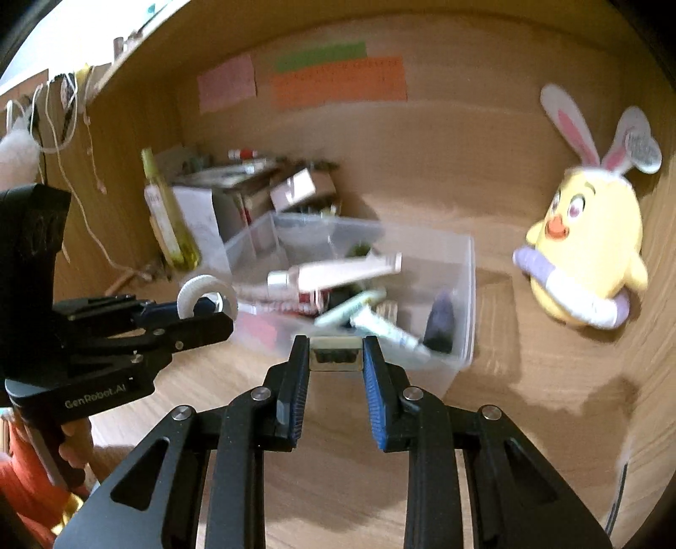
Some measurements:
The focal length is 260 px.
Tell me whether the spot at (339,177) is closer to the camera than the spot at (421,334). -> No.
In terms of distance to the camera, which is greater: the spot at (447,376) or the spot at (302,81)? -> The spot at (302,81).
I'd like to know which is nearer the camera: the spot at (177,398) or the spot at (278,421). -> The spot at (278,421).
